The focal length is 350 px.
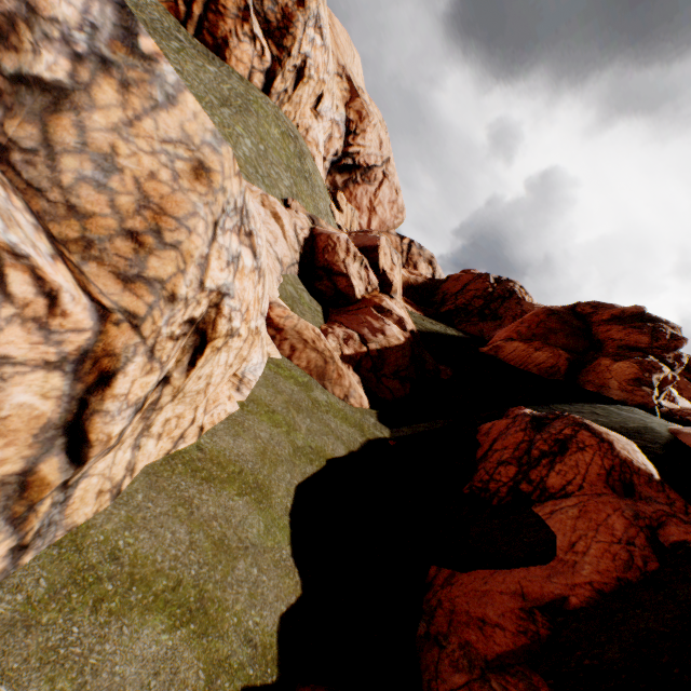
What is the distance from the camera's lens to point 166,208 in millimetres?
5625

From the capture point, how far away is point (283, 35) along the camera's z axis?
38.1 meters

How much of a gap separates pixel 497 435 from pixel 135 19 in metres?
15.8

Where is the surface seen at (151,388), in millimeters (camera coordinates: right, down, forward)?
(-3445, 758, 6141)

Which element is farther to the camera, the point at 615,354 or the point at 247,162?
the point at 247,162

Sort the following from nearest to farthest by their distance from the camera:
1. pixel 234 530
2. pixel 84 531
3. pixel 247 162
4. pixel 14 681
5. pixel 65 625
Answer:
pixel 14 681 < pixel 65 625 < pixel 84 531 < pixel 234 530 < pixel 247 162

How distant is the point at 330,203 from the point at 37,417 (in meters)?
52.7

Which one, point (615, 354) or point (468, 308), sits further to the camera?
point (468, 308)

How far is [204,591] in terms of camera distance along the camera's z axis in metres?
6.78

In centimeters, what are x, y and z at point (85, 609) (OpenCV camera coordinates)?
(-414, 421, 550)

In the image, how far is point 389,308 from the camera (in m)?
25.6

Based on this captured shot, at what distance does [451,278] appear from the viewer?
172 feet

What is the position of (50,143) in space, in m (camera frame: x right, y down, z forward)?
(-3.98, -2.73, 4.66)

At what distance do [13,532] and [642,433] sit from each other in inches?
753

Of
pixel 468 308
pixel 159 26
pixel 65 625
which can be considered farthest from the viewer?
pixel 468 308

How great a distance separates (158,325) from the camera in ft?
18.3

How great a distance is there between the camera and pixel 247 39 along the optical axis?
35.8m

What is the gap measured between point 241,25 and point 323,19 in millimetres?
11889

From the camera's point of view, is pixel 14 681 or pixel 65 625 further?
pixel 65 625

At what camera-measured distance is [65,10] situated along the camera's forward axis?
4609 millimetres

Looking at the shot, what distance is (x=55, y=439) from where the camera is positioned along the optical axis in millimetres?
4910

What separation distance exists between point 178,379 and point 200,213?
3.33 meters

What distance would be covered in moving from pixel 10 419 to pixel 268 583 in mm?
6085
